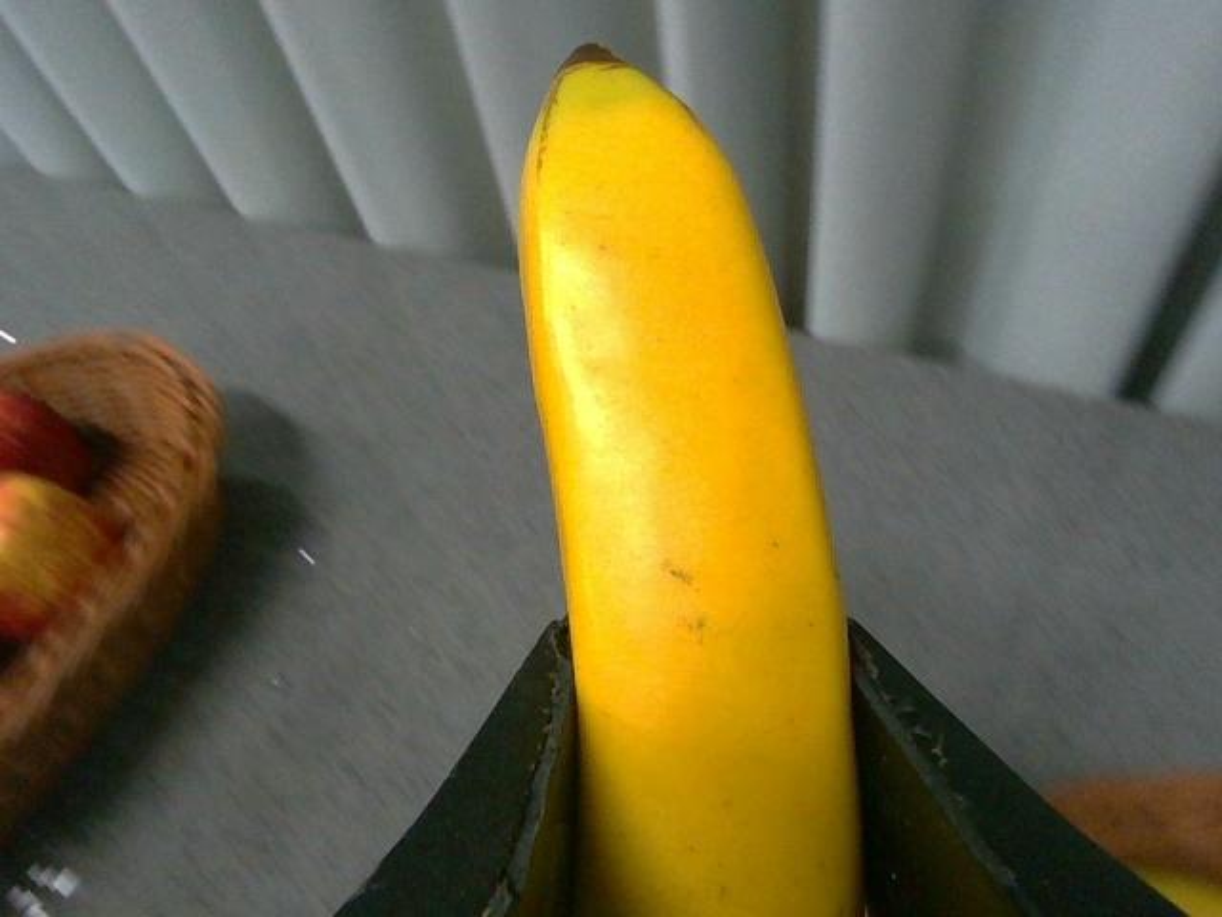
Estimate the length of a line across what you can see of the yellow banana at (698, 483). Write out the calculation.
Physical span ≈ 3.0 cm
Endpoints: (555, 496), (815, 474)
Span in pixels = √((815 − 555)² + (496 − 474)²) = 261 px
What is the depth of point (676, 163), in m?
0.10
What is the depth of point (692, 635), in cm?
7.6
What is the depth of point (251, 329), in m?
0.55
